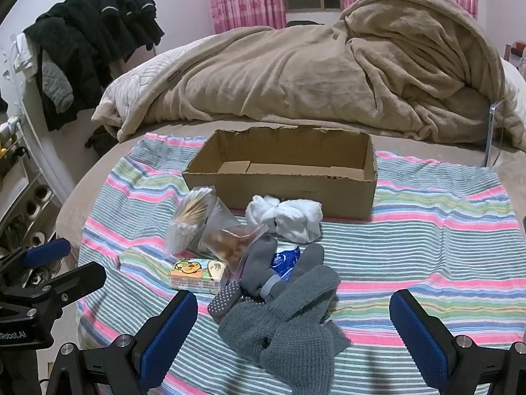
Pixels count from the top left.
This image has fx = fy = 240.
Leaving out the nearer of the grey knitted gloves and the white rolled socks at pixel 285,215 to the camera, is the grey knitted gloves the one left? no
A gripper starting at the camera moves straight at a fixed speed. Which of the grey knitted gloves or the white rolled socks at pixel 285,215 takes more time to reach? the white rolled socks
